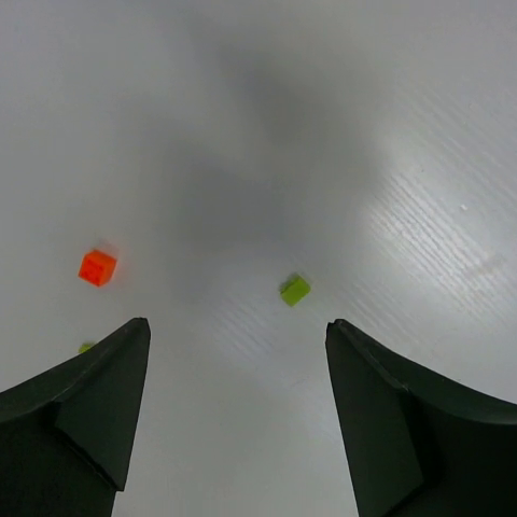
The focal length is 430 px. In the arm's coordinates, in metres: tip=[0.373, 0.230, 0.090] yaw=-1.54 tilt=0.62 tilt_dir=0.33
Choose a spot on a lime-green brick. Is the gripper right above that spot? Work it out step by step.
Lime-green brick: at (295, 288)
Where the gripper would land: (277, 253)
Error right in the picture ≈ 0.011 m
Error up in the picture ≈ -0.019 m
Picture right, in the arm's axes = (cos(yaw), sin(yaw)) = (cos(-1.54), sin(-1.54)) = (0.031, -1.000)
Picture up, in the arm's axes = (-sin(yaw), cos(yaw)) = (1.000, 0.031)
Move = error right * picture right + error up * picture up = 0.011 * (0.031, -1.000) + (-0.019) * (1.000, 0.031) = (-0.019, -0.012) m
Goal = tip + move = (0.373, 0.230) + (-0.019, -0.012) = (0.354, 0.218) m
Distance to move = sqrt((-0.019)^2 + (-0.012)^2) = 0.022 m
Lined up (within 0.02 m)? 0.022 >= 0.02, so no
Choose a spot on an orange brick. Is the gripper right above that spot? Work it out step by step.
Orange brick: at (97, 269)
Where the gripper would land: (277, 253)
Error right in the picture ≈ -0.110 m
Error up in the picture ≈ -0.012 m
Picture right, in the arm's axes = (cos(yaw), sin(yaw)) = (cos(-1.54), sin(-1.54)) = (0.031, -1.000)
Picture up, in the arm's axes = (-sin(yaw), cos(yaw)) = (1.000, 0.031)
Move = error right * picture right + error up * picture up = -0.110 * (0.031, -1.000) + (-0.012) * (1.000, 0.031) = (-0.015, 0.110) m
Goal = tip + move = (0.373, 0.230) + (-0.015, 0.110) = (0.358, 0.340) m
Distance to move = sqrt((-0.015)^2 + 0.110^2) = 0.111 m
Lined up (within 0.02 m)? 0.111 >= 0.02, so no
